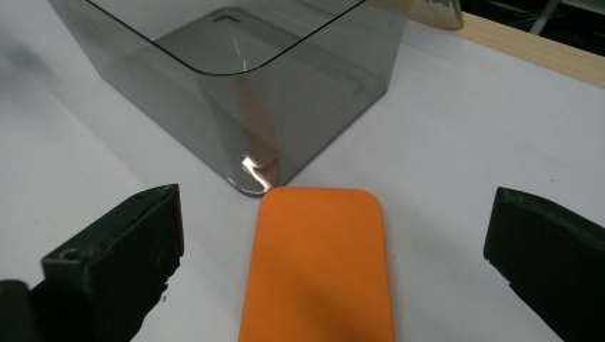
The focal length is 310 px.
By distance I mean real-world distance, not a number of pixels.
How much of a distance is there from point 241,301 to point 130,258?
11.7 cm

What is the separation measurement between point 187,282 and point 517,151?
23.9cm

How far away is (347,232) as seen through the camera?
17.9 centimetres

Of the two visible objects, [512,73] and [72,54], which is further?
[72,54]

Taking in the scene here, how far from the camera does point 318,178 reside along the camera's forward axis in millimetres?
214

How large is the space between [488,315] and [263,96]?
161 millimetres

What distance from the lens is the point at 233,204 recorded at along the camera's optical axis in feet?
0.665

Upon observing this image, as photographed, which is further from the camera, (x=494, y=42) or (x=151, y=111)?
(x=494, y=42)

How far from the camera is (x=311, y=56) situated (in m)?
0.153

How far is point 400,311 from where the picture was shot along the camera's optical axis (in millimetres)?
163

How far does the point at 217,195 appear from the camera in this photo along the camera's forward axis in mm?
207

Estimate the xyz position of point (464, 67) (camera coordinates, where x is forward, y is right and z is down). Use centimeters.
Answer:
(28.2, 14.8, -9.4)

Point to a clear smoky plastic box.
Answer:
(236, 86)

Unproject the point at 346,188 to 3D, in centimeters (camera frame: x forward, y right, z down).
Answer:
(19.7, 2.8, 1.1)

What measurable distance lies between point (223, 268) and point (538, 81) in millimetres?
299

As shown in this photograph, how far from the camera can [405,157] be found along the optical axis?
0.223 meters

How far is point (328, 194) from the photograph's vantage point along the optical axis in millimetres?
195

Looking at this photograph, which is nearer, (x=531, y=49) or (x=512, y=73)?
(x=512, y=73)
